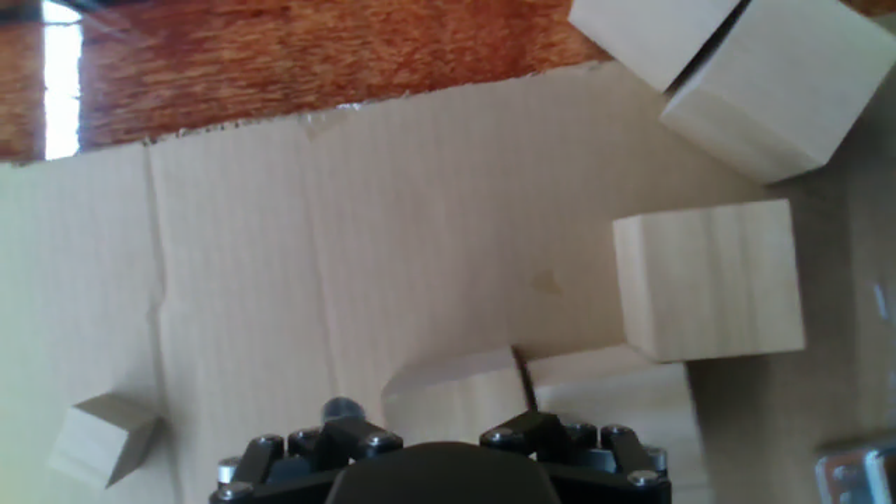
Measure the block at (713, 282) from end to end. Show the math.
True size: about 7.4 cm
Edges: (621, 292), (795, 274)
Apparent size = sqrt((795 - 621)^2 + (292 - 274)^2) = 175 px
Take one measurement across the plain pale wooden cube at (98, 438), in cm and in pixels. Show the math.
True size: about 4.2 cm
Edges: (63, 422), (143, 458)
Apparent size = sqrt((143 - 63)^2 + (458 - 422)^2) = 88 px
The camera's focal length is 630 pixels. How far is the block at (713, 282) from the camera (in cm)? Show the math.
Depth = focal length * true size / apparent size = 630 * 7.4 / 175 = 26.6 cm
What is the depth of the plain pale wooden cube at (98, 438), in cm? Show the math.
Depth = focal length * true size / apparent size = 630 * 4.2 / 88 = 30.1 cm
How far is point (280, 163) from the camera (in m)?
0.325
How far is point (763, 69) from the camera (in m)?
0.255
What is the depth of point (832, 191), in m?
0.311
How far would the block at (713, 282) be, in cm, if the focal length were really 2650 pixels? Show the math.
Depth = focal length * true size / apparent size = 2650 * 7.4 / 175 = 112.1 cm
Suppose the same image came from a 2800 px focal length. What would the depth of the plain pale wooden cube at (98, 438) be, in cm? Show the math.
Depth = focal length * true size / apparent size = 2800 * 4.2 / 88 = 133.6 cm
